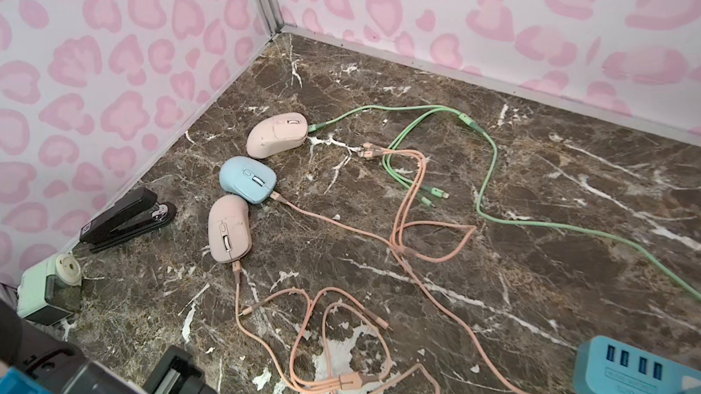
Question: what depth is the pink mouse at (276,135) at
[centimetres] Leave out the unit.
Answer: 55

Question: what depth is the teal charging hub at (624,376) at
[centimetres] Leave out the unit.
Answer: 29

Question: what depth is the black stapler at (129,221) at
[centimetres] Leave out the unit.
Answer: 58

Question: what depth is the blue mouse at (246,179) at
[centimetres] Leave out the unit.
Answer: 52

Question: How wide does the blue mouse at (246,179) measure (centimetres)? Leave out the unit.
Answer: 6

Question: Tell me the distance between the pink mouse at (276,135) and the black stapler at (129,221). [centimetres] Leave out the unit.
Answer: 29

